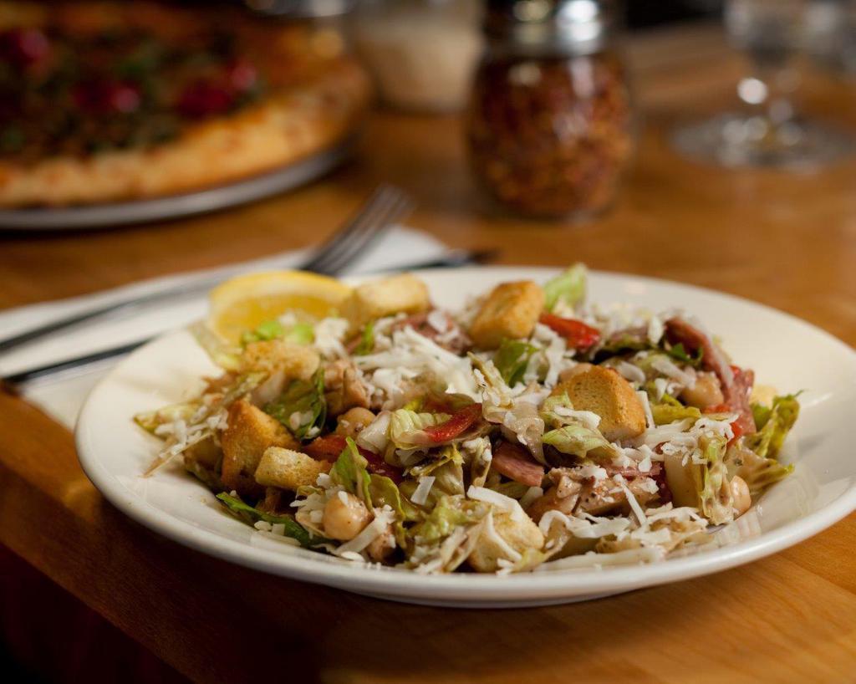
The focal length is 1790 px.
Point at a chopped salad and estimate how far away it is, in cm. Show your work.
Pixel: (479, 429)
Edge pixels: (135, 419), (782, 434)
Span in the image = sqrt((782 - 135)^2 + (434 - 419)^2) = 647 px
Real span: about 18.9 cm
Distance from the camera = focal length * real span / span in the image = 1790 * 18.9 / 647 = 52.3 cm
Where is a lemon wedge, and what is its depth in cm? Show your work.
Pixel: (272, 299)
Edge pixels: (210, 312), (349, 288)
Span in the image = sqrt((349 - 210)^2 + (312 - 288)^2) = 141 px
Real span: about 4.9 cm
Distance from the camera = focal length * real span / span in the image = 1790 * 4.9 / 141 = 62.2 cm
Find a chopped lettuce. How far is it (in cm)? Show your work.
Pixel: (271, 518)
Edge pixels: (216, 497), (325, 543)
Span in the image = sqrt((325 - 216)^2 + (543 - 497)^2) = 118 px
Real span: about 3.4 cm
Distance from the camera = focal length * real span / span in the image = 1790 * 3.4 / 118 = 51.6 cm
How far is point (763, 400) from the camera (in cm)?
57.0
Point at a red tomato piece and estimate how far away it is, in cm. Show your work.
Pixel: (340, 445)
Edge pixels: (309, 442), (400, 472)
Span in the image = sqrt((400 - 309)^2 + (472 - 442)^2) = 96 px
Real span: about 2.8 cm
Distance from the camera = focal length * real span / span in the image = 1790 * 2.8 / 96 = 52.2 cm
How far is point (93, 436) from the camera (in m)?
0.54
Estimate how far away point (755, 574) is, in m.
0.53
